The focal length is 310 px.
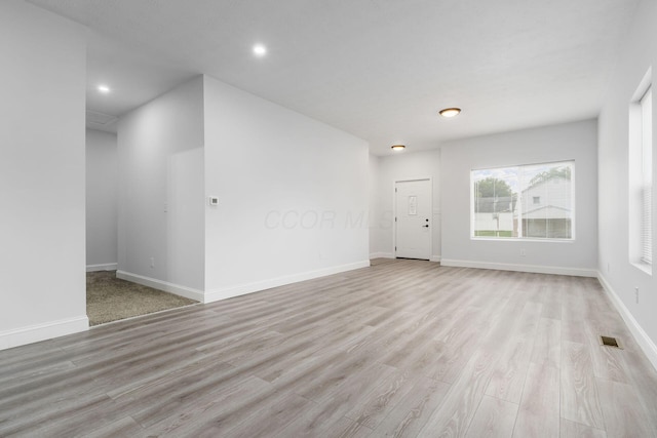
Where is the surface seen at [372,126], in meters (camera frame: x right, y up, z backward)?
(0.87, 1.85, -6.29)

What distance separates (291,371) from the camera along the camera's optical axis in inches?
83.7

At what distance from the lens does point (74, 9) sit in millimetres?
2789

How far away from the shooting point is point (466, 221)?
716cm

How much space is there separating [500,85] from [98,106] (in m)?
6.19

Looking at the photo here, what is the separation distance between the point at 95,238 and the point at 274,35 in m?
5.99

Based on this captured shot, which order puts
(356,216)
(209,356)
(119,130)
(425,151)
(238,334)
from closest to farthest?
1. (209,356)
2. (238,334)
3. (119,130)
4. (356,216)
5. (425,151)

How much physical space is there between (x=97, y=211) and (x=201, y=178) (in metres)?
4.25

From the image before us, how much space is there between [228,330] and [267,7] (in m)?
2.95

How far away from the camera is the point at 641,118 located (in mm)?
3062

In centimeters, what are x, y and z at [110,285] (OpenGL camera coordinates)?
(-343, -105, -493)

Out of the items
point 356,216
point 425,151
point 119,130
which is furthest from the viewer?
point 425,151

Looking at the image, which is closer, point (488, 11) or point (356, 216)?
point (488, 11)

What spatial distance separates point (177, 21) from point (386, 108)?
331 cm

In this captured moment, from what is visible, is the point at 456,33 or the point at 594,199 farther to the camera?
the point at 594,199

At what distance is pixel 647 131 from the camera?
116 inches

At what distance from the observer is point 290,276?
522cm

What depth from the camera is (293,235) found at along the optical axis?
535 centimetres

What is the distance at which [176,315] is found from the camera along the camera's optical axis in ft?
11.3

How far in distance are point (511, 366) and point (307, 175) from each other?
427cm

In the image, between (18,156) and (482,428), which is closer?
(482,428)

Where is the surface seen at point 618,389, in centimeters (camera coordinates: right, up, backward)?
(177, -104, -192)

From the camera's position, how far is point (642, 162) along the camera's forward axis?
3074 millimetres
